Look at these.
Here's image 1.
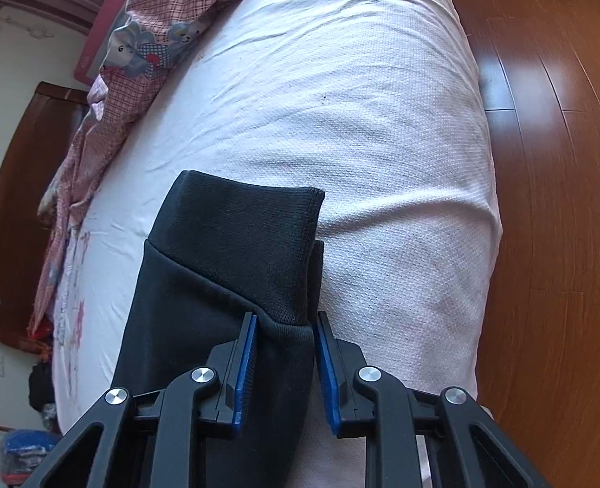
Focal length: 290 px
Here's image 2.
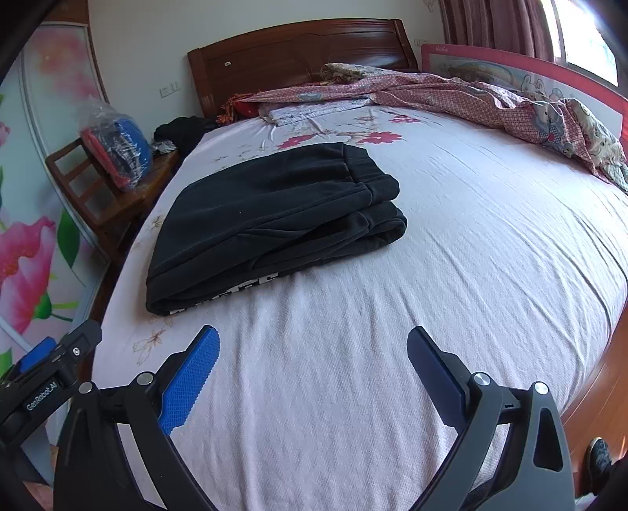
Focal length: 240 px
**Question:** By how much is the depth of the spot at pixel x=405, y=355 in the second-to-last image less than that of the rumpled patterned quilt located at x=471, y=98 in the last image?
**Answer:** 43.9 cm

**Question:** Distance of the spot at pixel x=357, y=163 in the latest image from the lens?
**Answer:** about 28.2 cm

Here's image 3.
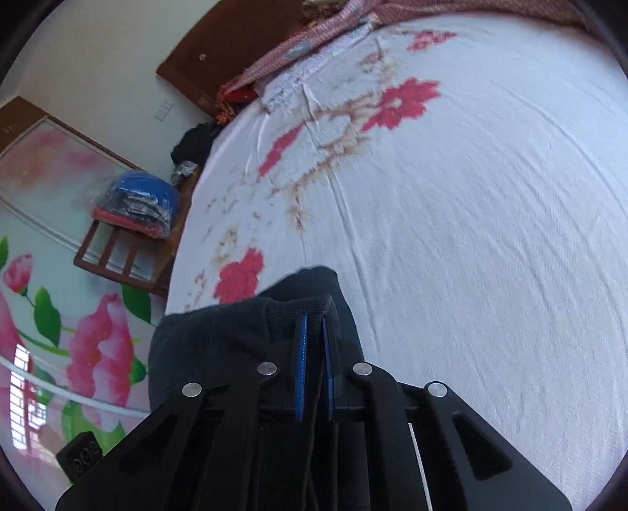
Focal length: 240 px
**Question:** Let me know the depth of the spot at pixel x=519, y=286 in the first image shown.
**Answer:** about 44.0 cm

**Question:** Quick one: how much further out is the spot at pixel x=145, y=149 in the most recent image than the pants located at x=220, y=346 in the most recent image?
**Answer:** about 122.2 cm

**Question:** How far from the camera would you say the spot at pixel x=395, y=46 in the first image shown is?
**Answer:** about 13.3 cm

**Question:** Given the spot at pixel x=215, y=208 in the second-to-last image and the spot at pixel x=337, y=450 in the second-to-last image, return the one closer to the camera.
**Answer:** the spot at pixel x=337, y=450 in the second-to-last image

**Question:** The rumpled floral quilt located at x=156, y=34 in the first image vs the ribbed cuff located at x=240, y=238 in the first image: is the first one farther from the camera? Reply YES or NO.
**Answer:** YES

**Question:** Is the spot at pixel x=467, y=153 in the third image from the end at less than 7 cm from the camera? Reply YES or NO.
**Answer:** NO

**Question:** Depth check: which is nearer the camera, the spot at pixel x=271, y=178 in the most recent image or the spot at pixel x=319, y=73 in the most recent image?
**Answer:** the spot at pixel x=271, y=178 in the most recent image

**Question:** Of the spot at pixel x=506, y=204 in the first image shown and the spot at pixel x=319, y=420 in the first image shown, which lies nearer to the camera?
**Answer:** the spot at pixel x=319, y=420 in the first image shown

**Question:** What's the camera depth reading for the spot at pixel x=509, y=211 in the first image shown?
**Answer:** about 48.4 cm

